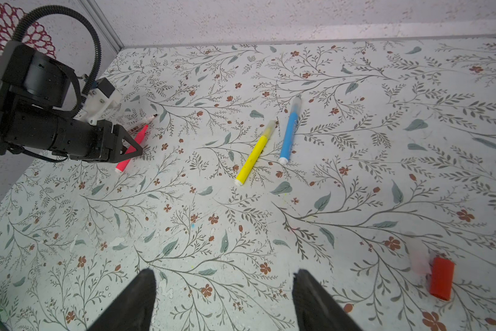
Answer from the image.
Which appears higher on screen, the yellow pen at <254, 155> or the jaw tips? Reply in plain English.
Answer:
In the picture, the yellow pen at <254, 155> appears higher than the jaw tips.
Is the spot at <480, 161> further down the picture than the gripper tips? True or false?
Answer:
False.
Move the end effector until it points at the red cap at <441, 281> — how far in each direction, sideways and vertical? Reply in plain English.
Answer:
235mm right and 116mm down to line up with the red cap at <441, 281>.
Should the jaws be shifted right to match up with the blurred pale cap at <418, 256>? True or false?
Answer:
true
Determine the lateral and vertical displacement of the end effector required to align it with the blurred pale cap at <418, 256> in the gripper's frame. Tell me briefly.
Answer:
Move 235mm right and 114mm down.
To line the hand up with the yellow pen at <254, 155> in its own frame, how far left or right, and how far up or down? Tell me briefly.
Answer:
It's 56mm right and 60mm down.
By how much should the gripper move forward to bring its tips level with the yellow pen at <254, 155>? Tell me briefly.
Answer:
The yellow pen at <254, 155> is 266mm ahead.
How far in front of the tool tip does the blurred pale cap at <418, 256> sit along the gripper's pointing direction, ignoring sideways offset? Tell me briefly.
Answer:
Approximately 108mm.
